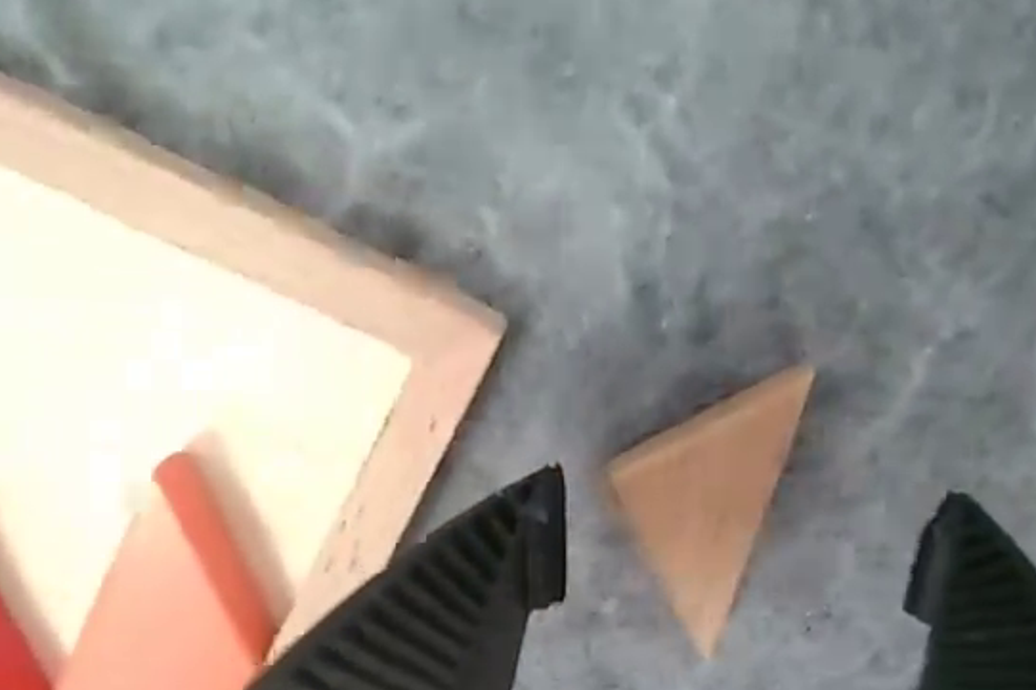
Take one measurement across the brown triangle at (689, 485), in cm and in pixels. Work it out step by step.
Actual size ~ 2.3 cm
Edge pixels: (618, 459), (763, 513)
Size in pixels = sqrt((763 - 618)**2 + (513 - 459)**2) = 155 px
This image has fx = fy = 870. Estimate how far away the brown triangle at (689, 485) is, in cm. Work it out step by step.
Depth = focal length * actual size / size in pixels = 870 * 2.3 / 155 = 12.9 cm
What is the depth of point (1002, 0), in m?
0.118
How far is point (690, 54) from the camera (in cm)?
12.0
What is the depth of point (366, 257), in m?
0.122
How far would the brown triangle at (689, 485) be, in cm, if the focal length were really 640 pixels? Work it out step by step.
Depth = focal length * actual size / size in pixels = 640 * 2.3 / 155 = 9.5 cm
